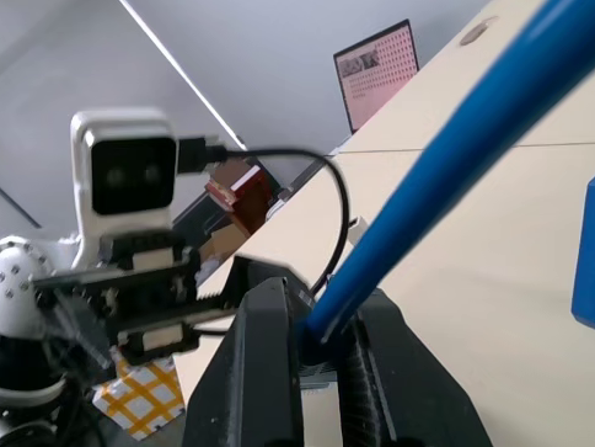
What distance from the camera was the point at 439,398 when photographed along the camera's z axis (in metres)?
0.064

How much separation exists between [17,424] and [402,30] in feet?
3.502

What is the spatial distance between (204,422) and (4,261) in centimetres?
26.6

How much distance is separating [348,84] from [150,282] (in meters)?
1.257

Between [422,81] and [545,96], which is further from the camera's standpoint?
[422,81]

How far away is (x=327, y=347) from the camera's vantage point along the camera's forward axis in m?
0.078

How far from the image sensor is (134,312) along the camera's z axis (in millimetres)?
208

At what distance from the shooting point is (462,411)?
0.205 ft

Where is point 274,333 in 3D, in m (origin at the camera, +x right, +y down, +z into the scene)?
(-0.003, 0.016, 0.072)

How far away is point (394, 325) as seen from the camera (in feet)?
0.246

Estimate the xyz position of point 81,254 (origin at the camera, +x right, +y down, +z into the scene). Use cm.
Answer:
(-10.3, 1.5, 22.4)

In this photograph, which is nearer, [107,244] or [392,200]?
[392,200]

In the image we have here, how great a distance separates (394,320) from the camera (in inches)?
2.99

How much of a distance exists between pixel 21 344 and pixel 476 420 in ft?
0.975

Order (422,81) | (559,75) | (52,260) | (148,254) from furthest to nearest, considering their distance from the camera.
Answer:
(422,81) → (52,260) → (148,254) → (559,75)

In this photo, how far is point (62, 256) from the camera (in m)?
0.269

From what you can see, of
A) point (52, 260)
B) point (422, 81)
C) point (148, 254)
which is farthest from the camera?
point (422, 81)

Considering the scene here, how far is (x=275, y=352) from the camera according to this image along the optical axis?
68 mm

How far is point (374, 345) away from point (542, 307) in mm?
250

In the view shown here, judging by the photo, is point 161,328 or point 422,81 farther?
point 422,81

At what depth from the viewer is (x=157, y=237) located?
0.223 meters

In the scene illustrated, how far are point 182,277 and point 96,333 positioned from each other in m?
0.054

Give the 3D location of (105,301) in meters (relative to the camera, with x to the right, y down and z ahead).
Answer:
(-0.083, 0.034, 0.202)
